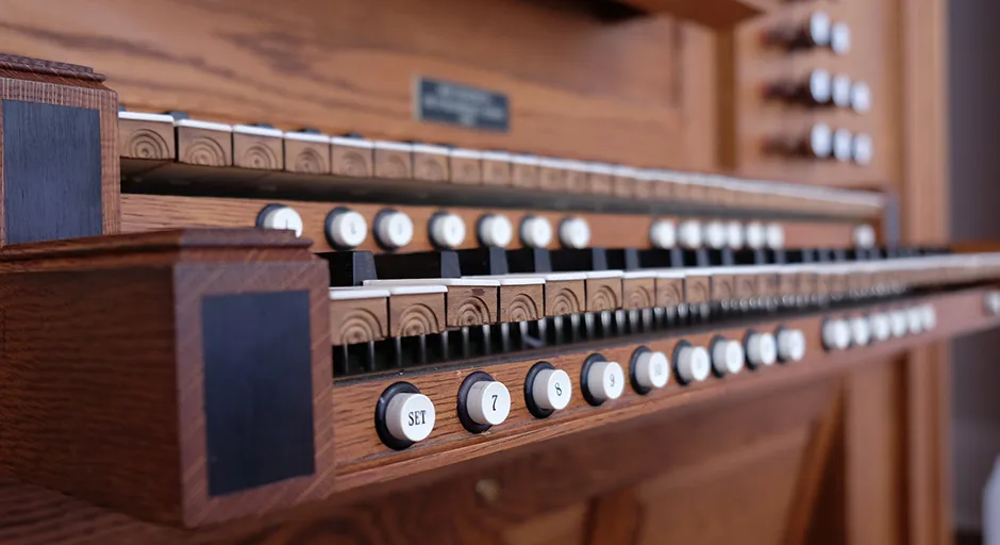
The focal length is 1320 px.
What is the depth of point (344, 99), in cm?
71.6
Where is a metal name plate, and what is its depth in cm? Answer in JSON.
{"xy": [462, 105], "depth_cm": 78.7}
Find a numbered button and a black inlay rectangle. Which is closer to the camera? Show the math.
Numbered button: at (403, 415), depth ≈ 43.8 cm
Black inlay rectangle: at (256, 389), depth ≈ 39.0 cm
Compare the depths: 39.0 < 43.8
Closer: black inlay rectangle
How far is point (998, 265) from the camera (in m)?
0.890
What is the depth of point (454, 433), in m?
0.460
